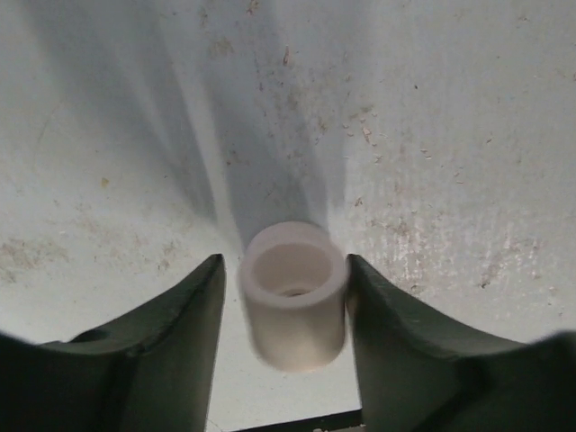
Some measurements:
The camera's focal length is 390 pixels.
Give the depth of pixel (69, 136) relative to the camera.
Maybe 132 millimeters.
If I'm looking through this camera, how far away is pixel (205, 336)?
About 115 millimeters.
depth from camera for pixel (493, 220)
Around 166 millimeters.
